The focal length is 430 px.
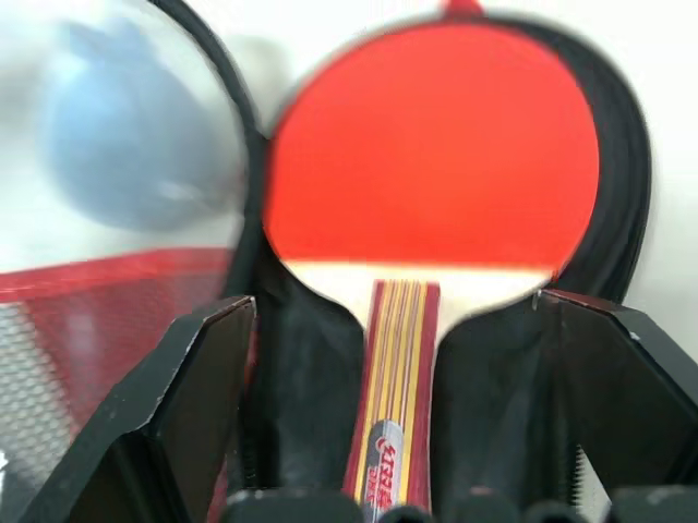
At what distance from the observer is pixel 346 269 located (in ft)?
0.61

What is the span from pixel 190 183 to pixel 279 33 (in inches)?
4.66

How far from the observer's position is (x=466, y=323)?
16.5cm

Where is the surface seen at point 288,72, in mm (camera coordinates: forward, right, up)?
(244, -31, 108)

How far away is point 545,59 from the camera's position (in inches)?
7.96

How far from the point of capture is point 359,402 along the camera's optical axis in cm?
16.0

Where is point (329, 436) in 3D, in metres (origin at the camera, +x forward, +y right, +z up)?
(0.161, -0.005, -0.066)

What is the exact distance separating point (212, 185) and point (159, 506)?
0.549 ft

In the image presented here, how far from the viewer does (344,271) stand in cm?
18.6

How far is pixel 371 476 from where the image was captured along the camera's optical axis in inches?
5.75

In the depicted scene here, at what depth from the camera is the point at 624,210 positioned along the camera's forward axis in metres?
0.17

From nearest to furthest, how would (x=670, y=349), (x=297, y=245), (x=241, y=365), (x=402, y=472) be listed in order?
(x=670, y=349), (x=241, y=365), (x=402, y=472), (x=297, y=245)

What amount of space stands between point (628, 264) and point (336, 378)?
0.12 m

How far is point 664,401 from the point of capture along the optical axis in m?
0.06

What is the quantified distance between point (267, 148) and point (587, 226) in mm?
149

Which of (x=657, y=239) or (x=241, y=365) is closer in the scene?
(x=241, y=365)

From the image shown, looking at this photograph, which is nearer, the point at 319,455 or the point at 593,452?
the point at 593,452

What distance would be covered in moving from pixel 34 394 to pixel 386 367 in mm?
135

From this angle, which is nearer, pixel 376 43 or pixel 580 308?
pixel 580 308

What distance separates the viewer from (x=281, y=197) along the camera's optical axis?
207mm

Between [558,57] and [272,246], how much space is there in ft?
0.53

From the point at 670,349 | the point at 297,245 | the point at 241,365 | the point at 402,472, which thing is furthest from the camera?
the point at 297,245

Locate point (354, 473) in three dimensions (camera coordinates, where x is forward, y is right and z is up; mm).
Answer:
(148, 4, -74)
